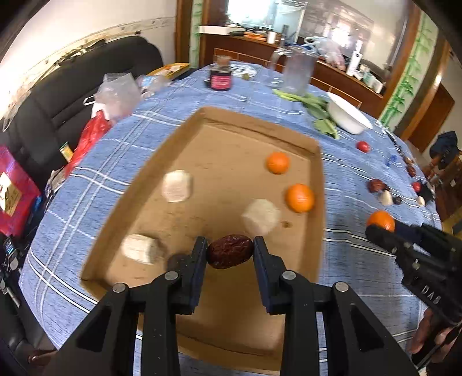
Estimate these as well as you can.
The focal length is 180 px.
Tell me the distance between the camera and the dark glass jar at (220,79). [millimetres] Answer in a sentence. In camera coordinates, the dark glass jar at (220,79) has a depth of 362mm.
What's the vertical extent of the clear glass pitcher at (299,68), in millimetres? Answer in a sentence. The clear glass pitcher at (299,68) stands 137mm high.
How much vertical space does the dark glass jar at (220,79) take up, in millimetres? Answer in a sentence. In this pose, the height of the dark glass jar at (220,79) is 50mm.
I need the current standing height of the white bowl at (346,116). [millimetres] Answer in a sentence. The white bowl at (346,116) stands 60mm high.
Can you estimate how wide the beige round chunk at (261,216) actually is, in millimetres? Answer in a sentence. In reality, the beige round chunk at (261,216) is 39mm wide.
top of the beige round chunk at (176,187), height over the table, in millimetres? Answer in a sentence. The top of the beige round chunk at (176,187) is 27mm above the table.
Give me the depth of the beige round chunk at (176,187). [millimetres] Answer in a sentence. The distance between the lens and the beige round chunk at (176,187) is 187mm.
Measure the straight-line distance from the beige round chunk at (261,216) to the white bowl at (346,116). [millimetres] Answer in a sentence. A string stretched from the beige round chunk at (261,216) to the white bowl at (346,116) would measure 357mm.
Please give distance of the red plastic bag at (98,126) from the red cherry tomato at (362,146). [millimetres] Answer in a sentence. The actual distance between the red plastic bag at (98,126) and the red cherry tomato at (362,146) is close to 845mm.
